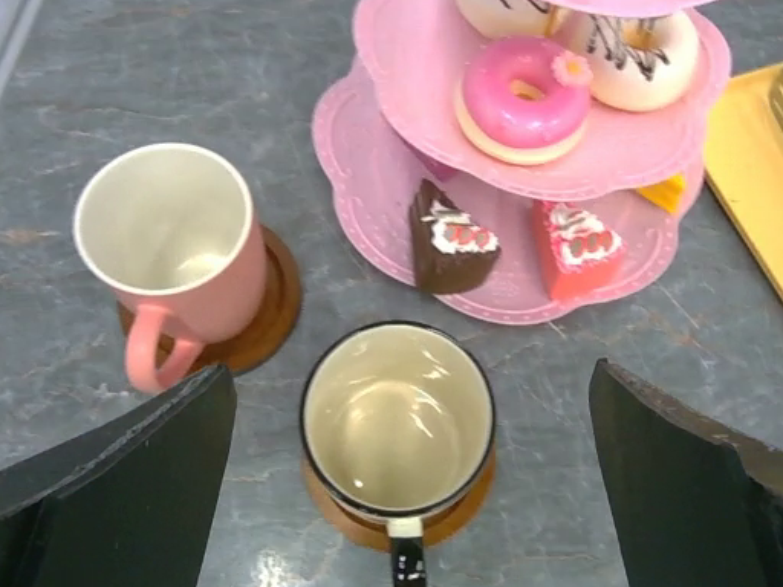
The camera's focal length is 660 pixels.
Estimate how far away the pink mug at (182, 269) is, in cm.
33.5
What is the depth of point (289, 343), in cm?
40.5
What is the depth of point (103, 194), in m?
0.318
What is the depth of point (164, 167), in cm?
33.3
